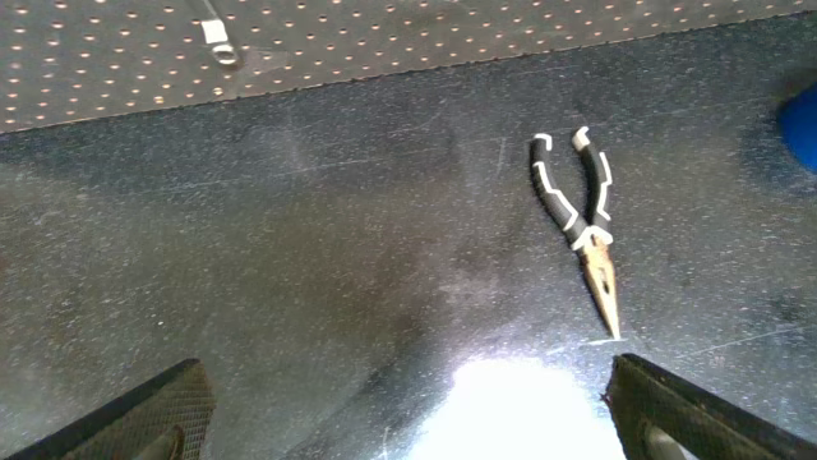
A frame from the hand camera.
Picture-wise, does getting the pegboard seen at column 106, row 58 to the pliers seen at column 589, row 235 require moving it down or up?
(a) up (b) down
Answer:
(b)
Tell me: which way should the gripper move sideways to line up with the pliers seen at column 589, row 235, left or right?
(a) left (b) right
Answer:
(b)
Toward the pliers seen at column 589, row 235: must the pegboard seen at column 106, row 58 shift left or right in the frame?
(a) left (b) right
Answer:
(b)
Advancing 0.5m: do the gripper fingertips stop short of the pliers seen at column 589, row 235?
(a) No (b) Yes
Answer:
(a)
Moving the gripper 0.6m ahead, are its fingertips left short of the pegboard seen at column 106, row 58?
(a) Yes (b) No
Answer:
(b)
